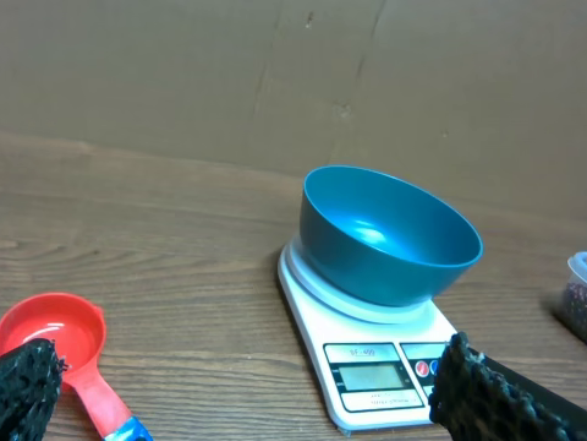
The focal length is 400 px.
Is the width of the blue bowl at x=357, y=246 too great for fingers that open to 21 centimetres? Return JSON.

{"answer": false}

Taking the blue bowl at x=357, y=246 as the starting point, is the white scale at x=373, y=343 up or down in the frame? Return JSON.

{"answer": "down"}

